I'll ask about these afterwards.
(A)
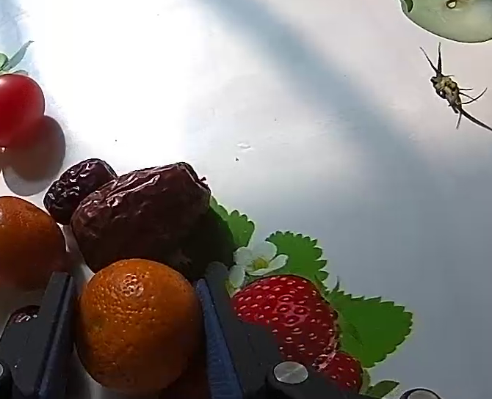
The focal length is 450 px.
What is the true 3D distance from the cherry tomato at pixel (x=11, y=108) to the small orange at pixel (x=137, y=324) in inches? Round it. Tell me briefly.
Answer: Best guess: 4 inches.
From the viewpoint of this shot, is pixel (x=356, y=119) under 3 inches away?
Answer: No.
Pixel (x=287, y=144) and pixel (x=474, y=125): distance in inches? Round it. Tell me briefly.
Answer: 3 inches or so.
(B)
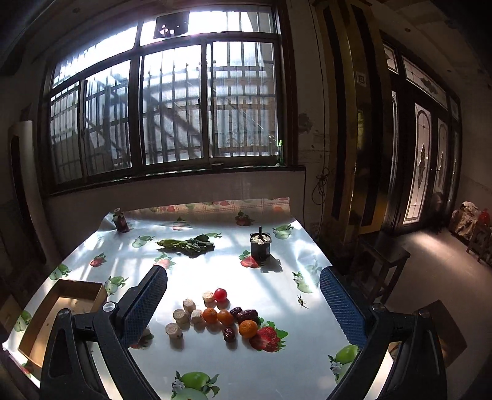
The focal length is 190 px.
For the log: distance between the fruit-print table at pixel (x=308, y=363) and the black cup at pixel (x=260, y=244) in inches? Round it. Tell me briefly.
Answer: That's roughly 13 inches.
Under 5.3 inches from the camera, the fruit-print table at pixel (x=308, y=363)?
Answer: No.
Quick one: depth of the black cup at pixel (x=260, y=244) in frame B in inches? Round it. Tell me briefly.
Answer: It's roughly 20 inches from the lens.
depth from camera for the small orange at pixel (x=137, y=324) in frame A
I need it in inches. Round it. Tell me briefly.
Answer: Around 4 inches.
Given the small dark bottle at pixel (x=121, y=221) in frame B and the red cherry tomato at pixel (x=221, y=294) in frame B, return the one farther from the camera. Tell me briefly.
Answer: It would be the small dark bottle.
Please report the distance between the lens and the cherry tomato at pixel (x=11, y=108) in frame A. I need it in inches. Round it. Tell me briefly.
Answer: It's about 6 inches away.
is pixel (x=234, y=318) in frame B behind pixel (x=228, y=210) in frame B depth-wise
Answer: No.
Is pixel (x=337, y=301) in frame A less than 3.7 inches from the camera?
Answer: No.
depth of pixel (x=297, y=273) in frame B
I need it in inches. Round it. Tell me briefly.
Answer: About 18 inches from the camera.
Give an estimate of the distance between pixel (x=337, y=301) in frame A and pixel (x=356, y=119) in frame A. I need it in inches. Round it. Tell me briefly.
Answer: 3 inches
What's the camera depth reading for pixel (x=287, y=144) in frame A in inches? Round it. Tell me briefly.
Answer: Roughly 6 inches.
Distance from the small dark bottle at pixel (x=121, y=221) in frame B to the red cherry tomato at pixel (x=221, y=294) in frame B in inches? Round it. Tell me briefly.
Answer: I'd say 24 inches.
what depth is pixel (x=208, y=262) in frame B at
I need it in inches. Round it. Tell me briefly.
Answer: Estimated at 21 inches.
